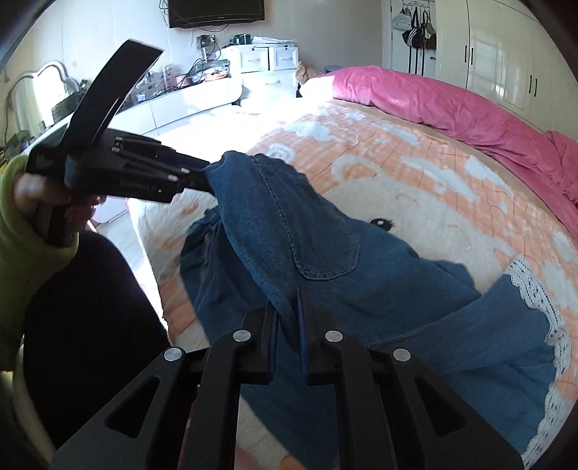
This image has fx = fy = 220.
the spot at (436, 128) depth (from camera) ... 0.59 m.
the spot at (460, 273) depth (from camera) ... 0.15 m.
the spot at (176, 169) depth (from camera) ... 0.15 m.
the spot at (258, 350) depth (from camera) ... 0.07 m.
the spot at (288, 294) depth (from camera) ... 0.11 m.
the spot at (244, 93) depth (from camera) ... 1.26 m.
